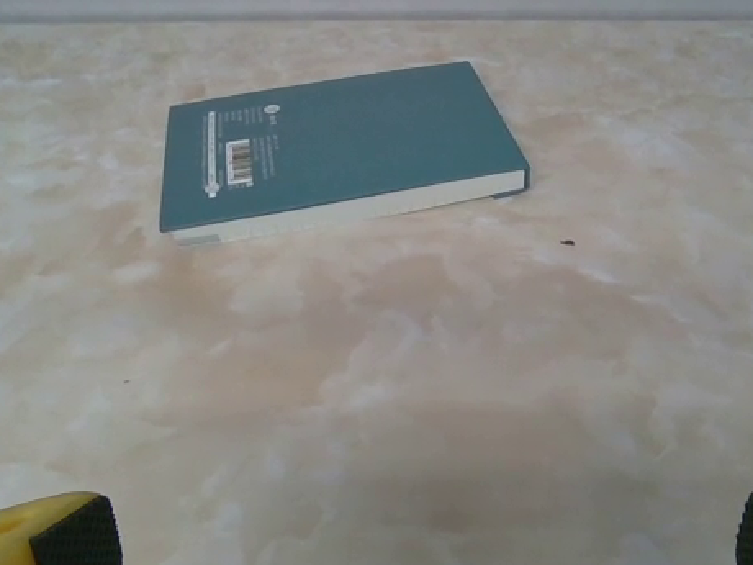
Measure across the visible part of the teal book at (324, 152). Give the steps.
Real size ≈ 14.8 cm
Endpoints: (164, 177), (504, 125)
Size in pixels = √((504 − 164)² + (177 − 125)²) = 344 px
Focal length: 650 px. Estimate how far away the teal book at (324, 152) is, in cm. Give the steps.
Distance from the camera = focal length × real size / size in pixels = 650 × 14.8 / 344 = 28.0 cm
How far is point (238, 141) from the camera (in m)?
0.282
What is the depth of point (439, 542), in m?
0.175
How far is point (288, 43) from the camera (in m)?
0.372
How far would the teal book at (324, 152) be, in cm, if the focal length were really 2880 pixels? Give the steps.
Distance from the camera = focal length × real size / size in pixels = 2880 × 14.8 / 344 = 123.9 cm
